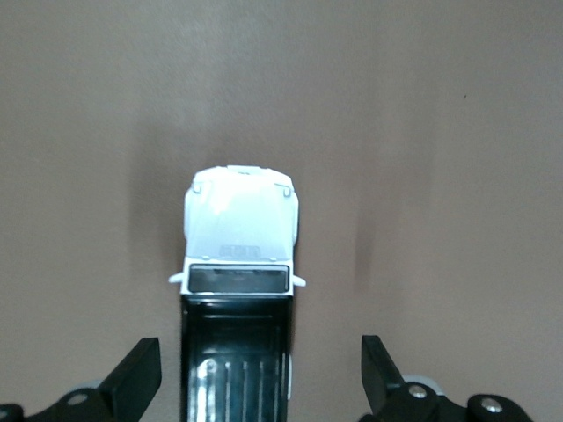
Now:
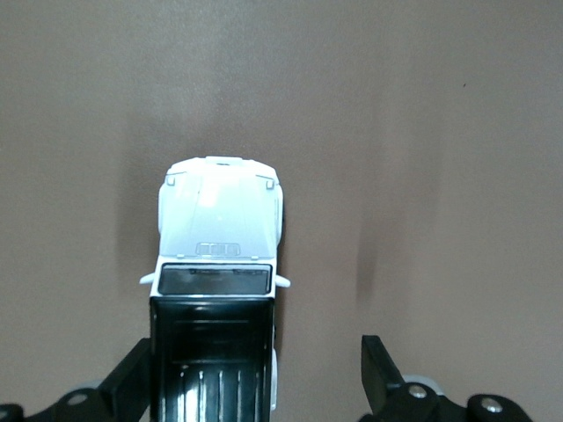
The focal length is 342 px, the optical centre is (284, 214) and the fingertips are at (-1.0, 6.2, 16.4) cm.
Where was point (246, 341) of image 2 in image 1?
[266, 335]
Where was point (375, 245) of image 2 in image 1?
[372, 241]
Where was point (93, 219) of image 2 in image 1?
[108, 219]
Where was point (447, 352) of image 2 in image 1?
[444, 346]
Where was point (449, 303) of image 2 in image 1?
[445, 297]
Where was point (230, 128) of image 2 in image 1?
[246, 138]
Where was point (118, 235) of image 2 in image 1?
[131, 234]
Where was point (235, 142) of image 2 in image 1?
[251, 151]
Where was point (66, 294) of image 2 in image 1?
[82, 289]
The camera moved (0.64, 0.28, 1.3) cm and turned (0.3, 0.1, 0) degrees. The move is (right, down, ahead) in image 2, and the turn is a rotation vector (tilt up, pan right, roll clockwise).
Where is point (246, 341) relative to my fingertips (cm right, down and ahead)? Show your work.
Match in image 1: (266, 335)
Lens distortion: small
Without the rotation = (266, 335) rotated by (-0.3, -0.1, 0) degrees = (265, 337)
Shift in x = 265 − 246 = 19 px
Pixels from centre = 265 − 284 = -19 px
Depth = (focal length × move right − pixels from centre × move ahead) ÷ shift = (342 × 0.64 − (-19) × 1.3) ÷ 19 = (218.88 − (-24.7)) ÷ 19 = 243.58 ÷ 19 = 12.8 cm
Right of the camera = (x − centre x) × depth ÷ focal length = (246 − 284) × 12.8 ÷ 342 = -1.4 cm
Down from the camera = (y − centre y) × depth ÷ focal length = (341 − 214) × 12.8 ÷ 342 = 4.8 cm
Offset = (right, down, depth) − fingertips = (-1.4, 4.8, 12.8) − (-1.0, 6.2, 16.4) = (-0.4, -1.4, -3.6) cm
Would the fingertips close on that exact spot? maybe
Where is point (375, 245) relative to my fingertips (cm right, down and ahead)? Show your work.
Match in image 1: (372, 241)
Lens distortion: small
Without the rotation = (372, 241) rotated by (-0.3, -0.1, 0) degrees = (371, 243)
Shift in x = 371 − 375 = -4 px, too small to triangulate
Depth ≈ 17.5 cm
Right of the camera = (x − centre x) × depth ÷ focal length = (375 − 284) × 17.5 ÷ 342 = 4.7 cm
Down from the camera = (y − centre y) × depth ÷ focal length = (245 − 214) × 17.5 ÷ 342 = 1.6 cm
Offset = (right, down, depth) − fingertips = (4.7, 1.6, 17.5) − (-1.0, 6.2, 16.4) = (5.7, -4.6, 1.1) cm
Would the fingertips close on that exact spot? no
